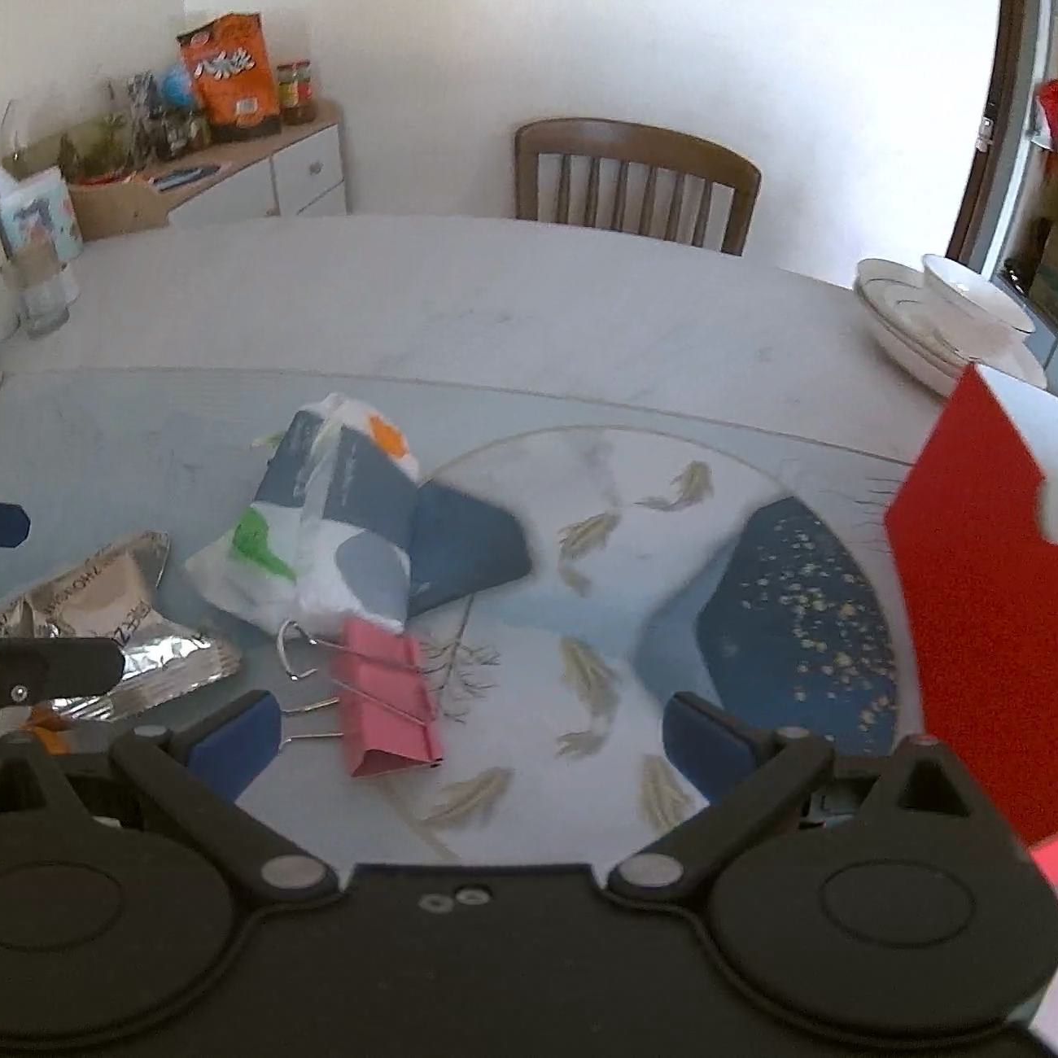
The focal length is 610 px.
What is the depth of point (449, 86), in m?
0.909
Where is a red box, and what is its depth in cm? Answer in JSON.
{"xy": [959, 519], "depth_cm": 20.5}
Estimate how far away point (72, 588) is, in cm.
20.5
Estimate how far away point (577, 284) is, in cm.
44.5
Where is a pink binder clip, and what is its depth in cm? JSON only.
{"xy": [390, 721], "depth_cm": 19.5}
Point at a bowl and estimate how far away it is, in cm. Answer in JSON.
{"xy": [959, 284], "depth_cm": 34.4}
